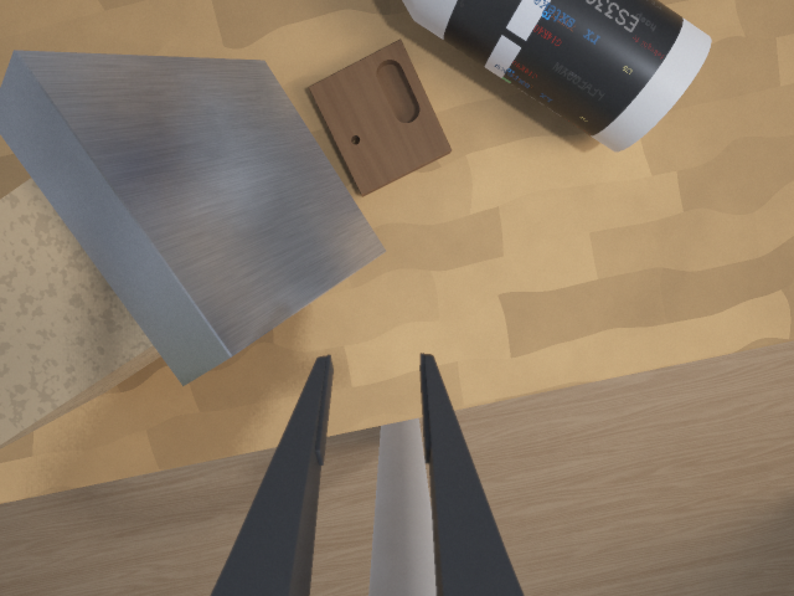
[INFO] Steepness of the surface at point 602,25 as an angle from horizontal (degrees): 8
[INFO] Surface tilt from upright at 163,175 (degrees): 31
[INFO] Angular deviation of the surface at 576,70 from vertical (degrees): 47
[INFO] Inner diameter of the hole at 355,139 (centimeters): 0.5
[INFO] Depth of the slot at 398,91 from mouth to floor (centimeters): 0.7
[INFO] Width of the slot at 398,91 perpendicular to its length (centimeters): 1.4
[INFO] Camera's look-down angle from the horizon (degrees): 83
